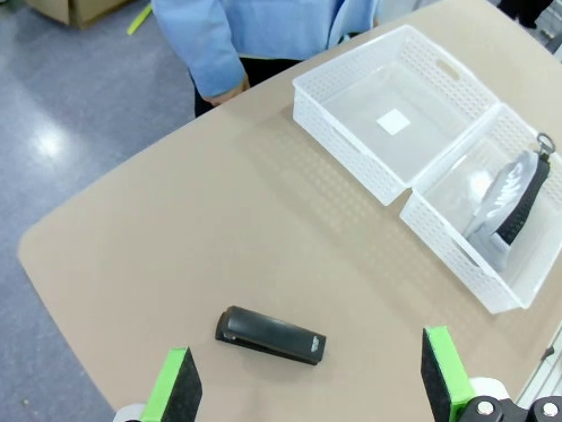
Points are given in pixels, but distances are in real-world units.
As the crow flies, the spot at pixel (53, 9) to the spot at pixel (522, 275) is 2.39m.
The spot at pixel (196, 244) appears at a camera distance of 0.49m.
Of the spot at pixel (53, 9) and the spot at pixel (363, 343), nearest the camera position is the spot at pixel (363, 343).
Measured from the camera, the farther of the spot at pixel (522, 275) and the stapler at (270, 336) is the spot at pixel (522, 275).
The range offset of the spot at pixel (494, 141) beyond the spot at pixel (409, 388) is 0.20m.
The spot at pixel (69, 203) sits 0.49m from the camera.
